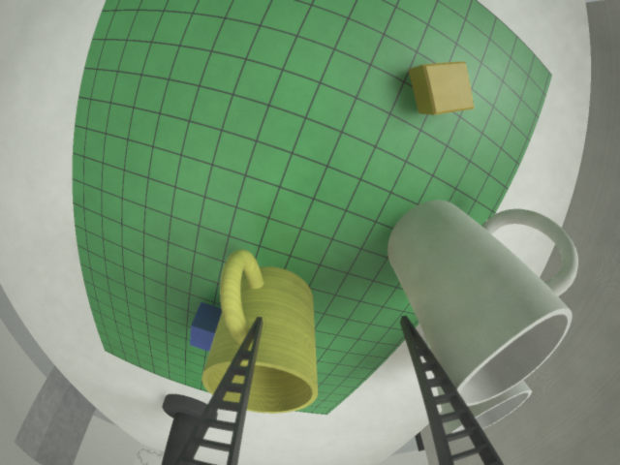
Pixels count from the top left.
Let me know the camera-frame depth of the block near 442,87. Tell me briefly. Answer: It's about 0.107 m away.
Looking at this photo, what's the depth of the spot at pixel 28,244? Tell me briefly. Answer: Close to 0.169 m.
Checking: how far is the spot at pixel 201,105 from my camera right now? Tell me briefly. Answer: I'd say 0.129 m.
